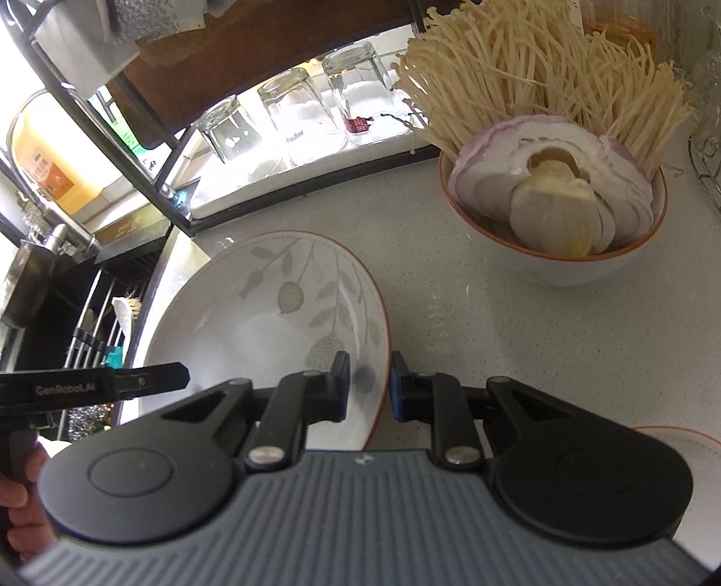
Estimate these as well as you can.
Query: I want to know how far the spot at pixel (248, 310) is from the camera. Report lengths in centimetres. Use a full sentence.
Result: Along the camera's viewing axis, the spot at pixel (248, 310) is 23.0 centimetres out.
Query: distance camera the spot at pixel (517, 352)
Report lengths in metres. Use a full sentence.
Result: The spot at pixel (517, 352) has a depth from the camera of 0.160 metres.
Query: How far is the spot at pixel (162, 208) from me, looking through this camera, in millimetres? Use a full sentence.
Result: Seen from the camera, the spot at pixel (162, 208) lies at a depth of 285 millimetres.
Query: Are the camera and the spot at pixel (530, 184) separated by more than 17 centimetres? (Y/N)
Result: N
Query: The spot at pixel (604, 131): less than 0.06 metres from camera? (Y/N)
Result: N
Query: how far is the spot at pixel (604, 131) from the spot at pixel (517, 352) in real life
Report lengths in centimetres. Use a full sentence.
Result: From the spot at pixel (517, 352) to the spot at pixel (604, 131) it is 12.0 centimetres.
